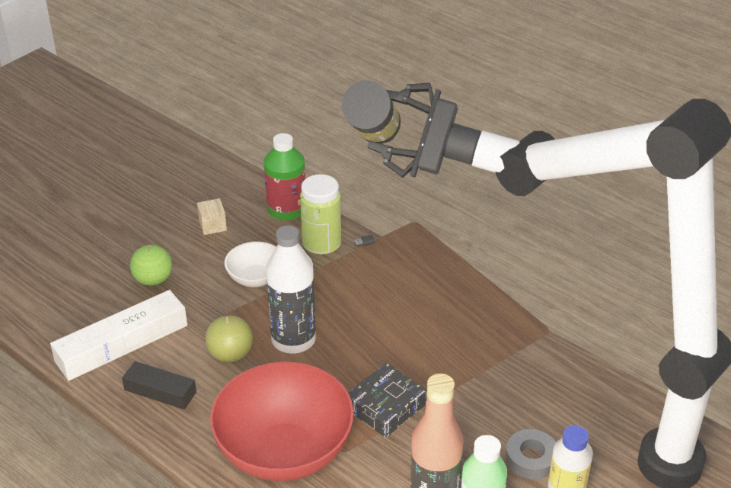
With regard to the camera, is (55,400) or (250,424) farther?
(55,400)

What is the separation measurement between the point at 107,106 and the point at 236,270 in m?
0.527

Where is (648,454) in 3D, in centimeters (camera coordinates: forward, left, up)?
(149.0, -35.5, -26.4)

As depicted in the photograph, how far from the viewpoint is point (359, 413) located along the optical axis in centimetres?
157.1

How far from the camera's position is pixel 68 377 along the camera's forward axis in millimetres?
1629

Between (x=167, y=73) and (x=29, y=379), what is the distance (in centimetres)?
135.2

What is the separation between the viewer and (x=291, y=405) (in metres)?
1.581

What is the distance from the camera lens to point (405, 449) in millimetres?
1541

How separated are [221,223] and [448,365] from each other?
450 mm

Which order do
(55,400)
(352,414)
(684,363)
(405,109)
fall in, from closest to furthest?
(684,363)
(352,414)
(55,400)
(405,109)

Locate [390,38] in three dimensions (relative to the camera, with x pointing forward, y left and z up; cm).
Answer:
(401.6, -8.4, 69.5)

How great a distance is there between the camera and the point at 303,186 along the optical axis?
1.772m

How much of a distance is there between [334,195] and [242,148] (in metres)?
1.814

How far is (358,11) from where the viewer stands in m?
4.156

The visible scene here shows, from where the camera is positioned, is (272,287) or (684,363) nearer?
(684,363)

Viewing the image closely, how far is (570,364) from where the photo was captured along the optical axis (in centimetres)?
165.7

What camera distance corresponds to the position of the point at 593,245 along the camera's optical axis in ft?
10.500
